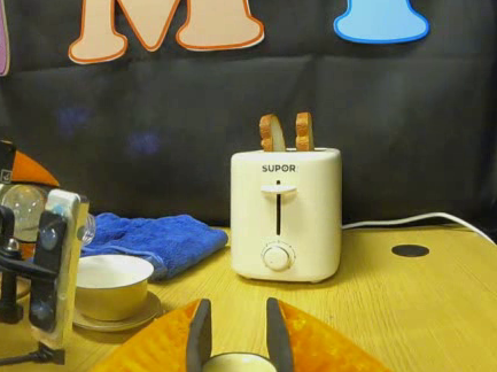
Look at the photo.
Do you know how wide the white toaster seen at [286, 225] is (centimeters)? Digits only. 12.8
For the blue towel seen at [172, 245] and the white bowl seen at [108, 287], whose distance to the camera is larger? blue towel
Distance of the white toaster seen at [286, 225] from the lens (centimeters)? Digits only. 39.6
